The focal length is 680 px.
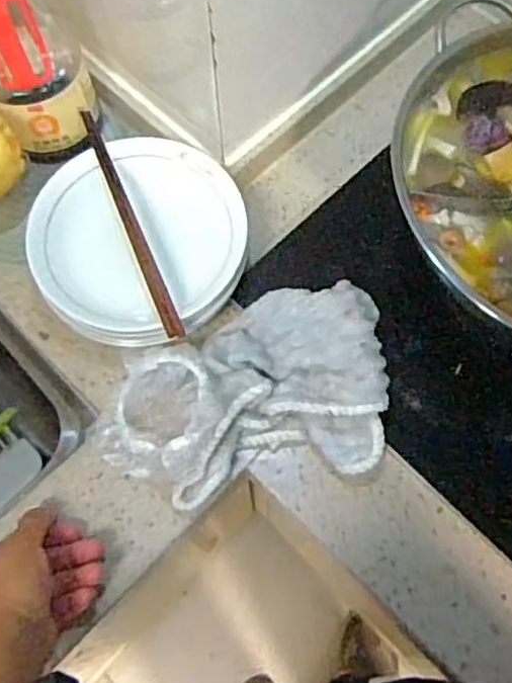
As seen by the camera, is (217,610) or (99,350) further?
(217,610)

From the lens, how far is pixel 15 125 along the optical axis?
633mm

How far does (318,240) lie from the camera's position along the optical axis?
2.191ft

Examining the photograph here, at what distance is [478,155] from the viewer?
546 mm

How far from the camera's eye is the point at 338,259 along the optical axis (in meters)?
0.66

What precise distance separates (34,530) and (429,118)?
0.46 metres

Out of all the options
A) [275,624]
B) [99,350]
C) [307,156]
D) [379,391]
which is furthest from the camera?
[275,624]

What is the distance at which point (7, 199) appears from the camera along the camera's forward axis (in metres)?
0.69

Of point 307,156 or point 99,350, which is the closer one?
point 99,350

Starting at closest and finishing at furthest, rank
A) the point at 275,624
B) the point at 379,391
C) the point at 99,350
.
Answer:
the point at 379,391, the point at 99,350, the point at 275,624

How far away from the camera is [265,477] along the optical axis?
0.61m

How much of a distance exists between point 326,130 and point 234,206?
0.18 metres

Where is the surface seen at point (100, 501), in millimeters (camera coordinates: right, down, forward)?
(-129, 131, 599)

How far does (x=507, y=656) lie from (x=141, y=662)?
2.732ft

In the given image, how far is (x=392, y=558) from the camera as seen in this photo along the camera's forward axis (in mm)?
581

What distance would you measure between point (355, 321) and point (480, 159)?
17.3 cm

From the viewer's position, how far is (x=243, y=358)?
60.1cm

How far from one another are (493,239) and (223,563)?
0.92 meters

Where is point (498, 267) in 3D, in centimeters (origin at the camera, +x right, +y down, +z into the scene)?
(18.9, -5.7, 51.3)

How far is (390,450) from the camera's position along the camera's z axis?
60.5cm

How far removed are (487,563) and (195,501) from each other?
0.24 metres

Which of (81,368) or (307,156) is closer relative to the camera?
(81,368)

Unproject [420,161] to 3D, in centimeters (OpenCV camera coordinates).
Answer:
(13.9, -15.2, 54.8)
